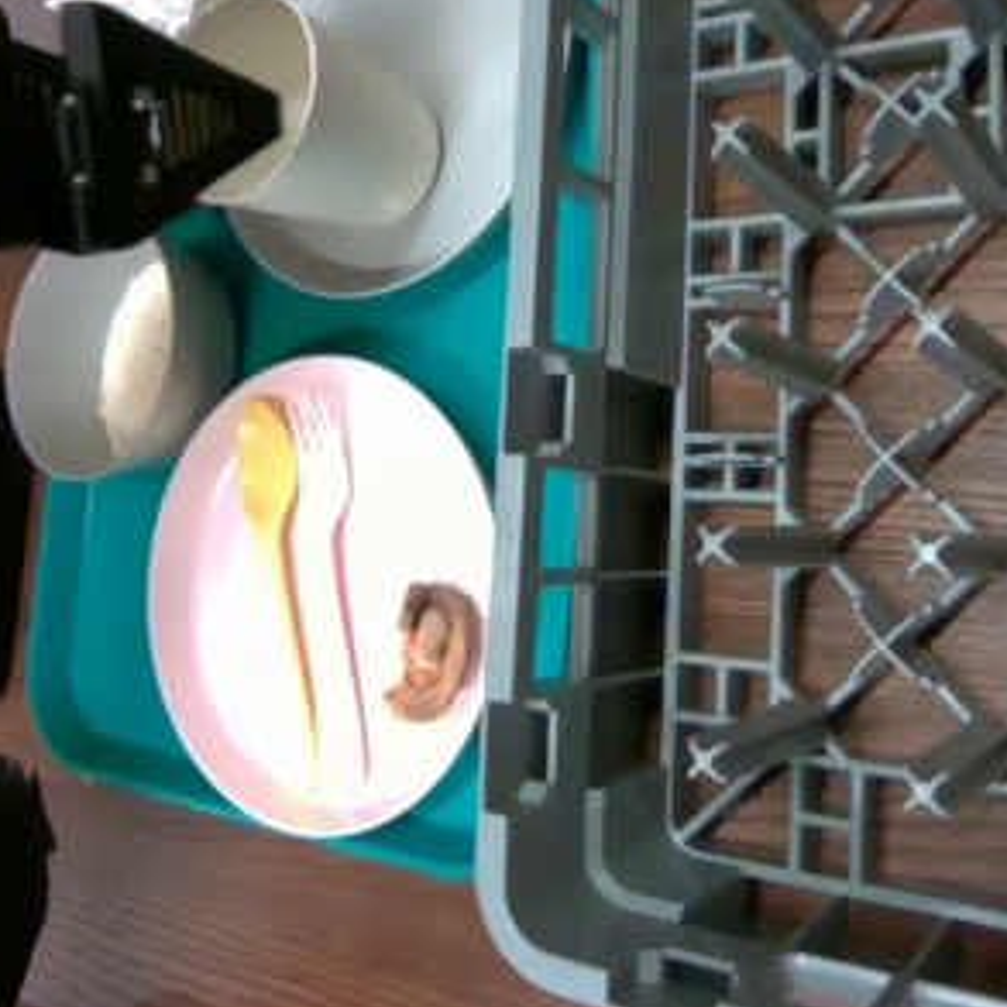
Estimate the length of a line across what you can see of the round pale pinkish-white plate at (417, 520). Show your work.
Actual size ≈ 18.8 cm
Edge pixels: (319, 359), (319, 836)
Apparent size = 836 - 359 = 477 px
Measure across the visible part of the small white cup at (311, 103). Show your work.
Actual size ≈ 6.6 cm
Edge pixels: (296, 213), (323, 26)
Apparent size = √((323 - 296)² + (213 - 26)²) = 189 px
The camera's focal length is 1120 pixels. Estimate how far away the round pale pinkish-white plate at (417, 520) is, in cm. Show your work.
Depth = focal length · actual size / apparent size = 1120 · 18.8 / 477 = 44.1 cm
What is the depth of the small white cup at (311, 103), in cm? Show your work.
Depth = focal length · actual size / apparent size = 1120 · 6.6 / 189 = 39.1 cm
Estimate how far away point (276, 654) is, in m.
0.466
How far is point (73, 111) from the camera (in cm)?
30.0
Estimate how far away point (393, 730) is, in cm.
43.0
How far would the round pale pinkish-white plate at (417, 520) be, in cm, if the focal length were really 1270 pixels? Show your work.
Depth = focal length · actual size / apparent size = 1270 · 18.8 / 477 = 50.1 cm
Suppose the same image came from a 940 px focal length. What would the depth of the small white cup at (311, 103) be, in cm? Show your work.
Depth = focal length · actual size / apparent size = 940 · 6.6 / 189 = 32.8 cm
